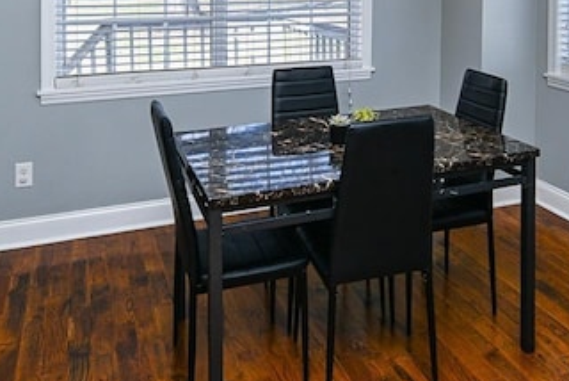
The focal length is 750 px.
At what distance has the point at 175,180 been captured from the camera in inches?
97.1

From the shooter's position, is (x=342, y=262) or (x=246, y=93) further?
(x=246, y=93)

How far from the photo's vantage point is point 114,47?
13.7ft

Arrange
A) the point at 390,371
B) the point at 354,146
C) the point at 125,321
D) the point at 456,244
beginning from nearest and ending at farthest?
the point at 354,146 → the point at 390,371 → the point at 125,321 → the point at 456,244

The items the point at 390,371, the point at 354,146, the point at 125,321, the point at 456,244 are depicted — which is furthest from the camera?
the point at 456,244

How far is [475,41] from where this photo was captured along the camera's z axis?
4.35 meters

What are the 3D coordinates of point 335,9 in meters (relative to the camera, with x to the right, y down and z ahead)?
(0.31, -1.11, 4.56)

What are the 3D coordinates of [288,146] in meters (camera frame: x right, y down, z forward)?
(0.02, -0.17, 2.92)

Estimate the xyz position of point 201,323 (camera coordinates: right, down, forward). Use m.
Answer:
(-0.33, 0.54, 3.20)

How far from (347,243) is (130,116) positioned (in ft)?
7.22

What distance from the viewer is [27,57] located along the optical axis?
4.04m

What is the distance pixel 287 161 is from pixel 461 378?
990mm

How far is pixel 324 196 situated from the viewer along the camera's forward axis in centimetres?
244

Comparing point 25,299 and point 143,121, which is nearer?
point 25,299

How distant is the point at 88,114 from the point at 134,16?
582 mm

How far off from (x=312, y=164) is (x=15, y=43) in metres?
2.09

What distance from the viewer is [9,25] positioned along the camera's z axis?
13.0 feet

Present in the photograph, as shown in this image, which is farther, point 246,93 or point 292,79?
point 246,93

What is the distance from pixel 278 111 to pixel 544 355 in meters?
1.65

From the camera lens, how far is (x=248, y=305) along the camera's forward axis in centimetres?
335

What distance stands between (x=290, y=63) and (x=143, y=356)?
216 centimetres

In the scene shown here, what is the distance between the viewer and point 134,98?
4261mm

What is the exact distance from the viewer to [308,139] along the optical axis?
3.03 meters
